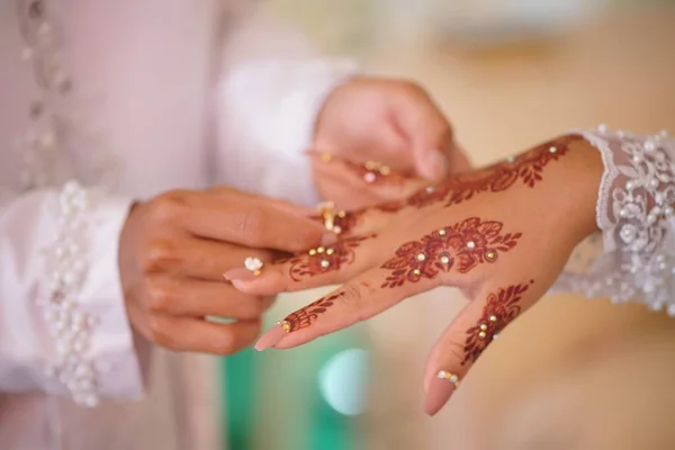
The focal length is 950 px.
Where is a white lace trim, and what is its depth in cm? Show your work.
Pixel: (66, 298)
Edges: (66, 183), (80, 404)
Apparent size = √((80 − 66)² + (404 − 183)²) = 221 px
Physical size ≈ 11.6 cm
Distance from the camera = focal length × physical size ÷ apparent size = 950 × 11.6 ÷ 221 = 49.9 cm
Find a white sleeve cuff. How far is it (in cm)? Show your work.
Pixel: (90, 299)
Edges: (77, 185), (95, 403)
Apparent size = √((95 − 77)² + (403 − 185)²) = 219 px
Physical size ≈ 11.5 cm
Distance from the camera = focal length × physical size ÷ apparent size = 950 × 11.5 ÷ 219 = 49.9 cm
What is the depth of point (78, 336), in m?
0.503
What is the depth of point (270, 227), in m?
0.471
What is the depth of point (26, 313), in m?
0.495
